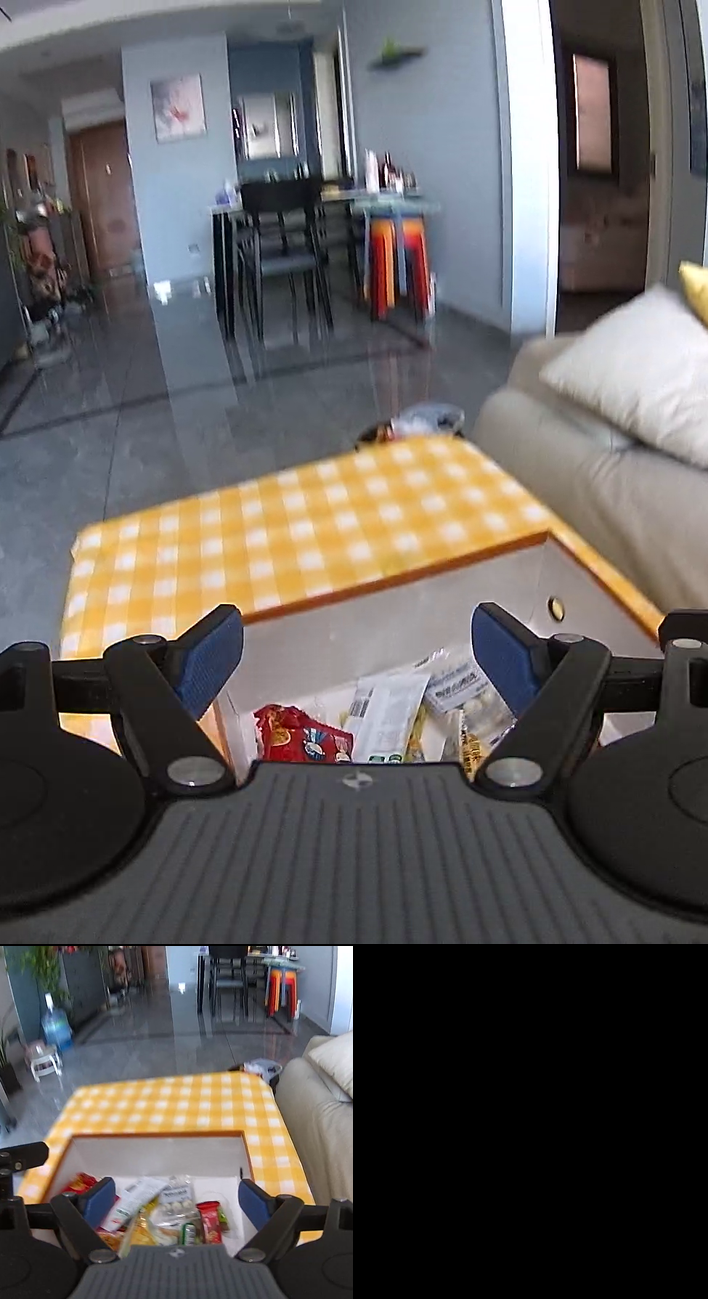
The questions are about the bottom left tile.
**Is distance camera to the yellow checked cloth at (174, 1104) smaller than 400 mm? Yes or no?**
No.

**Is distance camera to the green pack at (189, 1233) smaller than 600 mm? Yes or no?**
Yes.

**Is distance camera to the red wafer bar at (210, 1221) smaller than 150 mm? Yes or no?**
No.

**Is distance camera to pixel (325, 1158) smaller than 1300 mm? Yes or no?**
Yes.

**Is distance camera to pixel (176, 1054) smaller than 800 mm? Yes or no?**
No.

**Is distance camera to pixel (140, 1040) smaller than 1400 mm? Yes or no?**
No.

